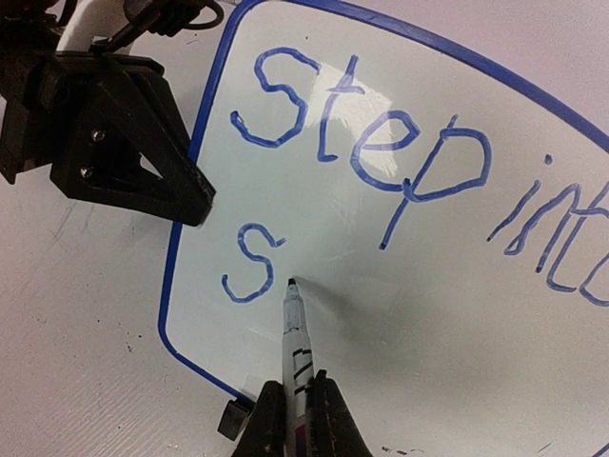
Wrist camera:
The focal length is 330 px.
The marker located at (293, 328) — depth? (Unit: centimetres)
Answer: ~10.8 centimetres
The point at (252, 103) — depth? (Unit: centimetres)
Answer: ~12.2 centimetres
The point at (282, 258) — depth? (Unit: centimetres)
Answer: ~13.9 centimetres
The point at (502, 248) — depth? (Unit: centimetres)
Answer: ~10.6 centimetres
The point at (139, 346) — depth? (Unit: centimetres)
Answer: ~21.1 centimetres
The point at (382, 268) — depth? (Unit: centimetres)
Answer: ~12.5 centimetres
